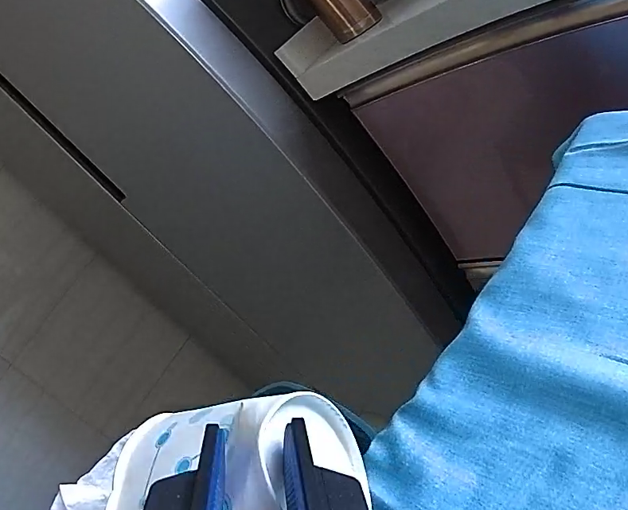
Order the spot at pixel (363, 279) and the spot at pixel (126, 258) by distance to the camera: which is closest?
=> The spot at pixel (363, 279).
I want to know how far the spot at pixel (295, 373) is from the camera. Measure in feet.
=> Roughly 4 ft.
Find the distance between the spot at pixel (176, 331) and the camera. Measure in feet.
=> Roughly 5 ft.
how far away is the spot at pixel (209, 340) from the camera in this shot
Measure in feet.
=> Roughly 5 ft.
